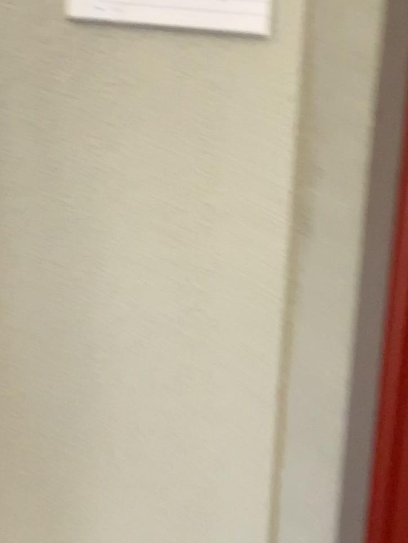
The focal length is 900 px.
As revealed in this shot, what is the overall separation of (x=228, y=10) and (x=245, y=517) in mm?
564

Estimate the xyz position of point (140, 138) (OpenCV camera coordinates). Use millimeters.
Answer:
(-67, -140, 944)

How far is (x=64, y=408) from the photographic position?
1.07m

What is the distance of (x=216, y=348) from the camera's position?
989 mm

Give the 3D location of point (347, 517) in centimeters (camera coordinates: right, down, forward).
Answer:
(16, 28, 102)

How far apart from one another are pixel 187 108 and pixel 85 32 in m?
0.13

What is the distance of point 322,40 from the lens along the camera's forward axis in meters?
0.83

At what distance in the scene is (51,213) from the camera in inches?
39.5

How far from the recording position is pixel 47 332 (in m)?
1.05

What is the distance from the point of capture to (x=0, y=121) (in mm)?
987

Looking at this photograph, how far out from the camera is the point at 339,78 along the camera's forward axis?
836 mm

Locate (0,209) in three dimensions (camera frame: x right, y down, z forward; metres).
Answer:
(-0.23, -0.07, 1.02)

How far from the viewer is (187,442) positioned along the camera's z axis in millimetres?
1039

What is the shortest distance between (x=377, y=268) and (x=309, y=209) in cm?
10

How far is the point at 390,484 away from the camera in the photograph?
3.41ft
